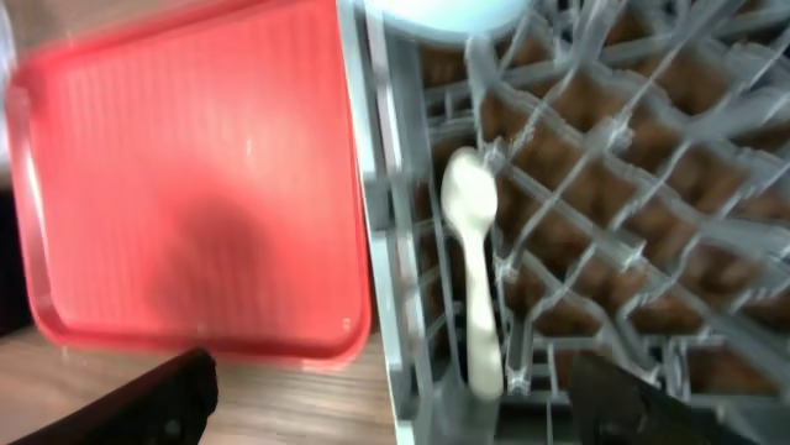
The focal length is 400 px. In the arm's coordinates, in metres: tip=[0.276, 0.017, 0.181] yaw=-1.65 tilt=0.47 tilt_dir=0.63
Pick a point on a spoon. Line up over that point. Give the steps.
Spoon: pixel (475, 272)
Spot straight below the gripper: (474, 258)
Error right in the image ≈ 0.001 m
Error up in the image ≈ -0.009 m
Image right, in the arm's axes = (cos(yaw), sin(yaw)) = (cos(-1.65), sin(-1.65)) = (-0.079, -0.997)
Image up, in the arm's axes = (-sin(yaw), cos(yaw)) = (0.997, -0.079)
Move = error right × image right + error up × image up = 0.001 × (-0.079, -0.997) + (-0.009) × (0.997, -0.079) = (-0.009, 0.000) m
Target = tip + move = (0.276, 0.017) + (-0.009, 0.000) = (0.267, 0.017) m
Length of the move = √((-0.009)² + 0.000²) = 0.009 m
Lined up already (within 0.02 m)? 0.009 < 0.02, so yes
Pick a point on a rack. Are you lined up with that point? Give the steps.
Rack: pixel (593, 186)
Spot straight below the gripper: (474, 258)
Error right in the image ≈ 0.070 m
Error up in the image ≈ 0.046 m
Image right, in the arm's axes = (cos(yaw), sin(yaw)) = (cos(-1.65), sin(-1.65)) = (-0.079, -0.997)
Image up, in the arm's axes = (-sin(yaw), cos(yaw)) = (0.997, -0.079)
Move = error right × image right + error up × image up = 0.070 × (-0.079, -0.997) + 0.046 × (0.997, -0.079) = (0.040, -0.073) m
Target = tip + move = (0.276, 0.017) + (0.040, -0.073) = (0.316, -0.056) m
Length of the move = √(0.040² + (-0.073)²) = 0.083 m
Lined up (within 0.02 m)? 0.083 ≥ 0.02, so no
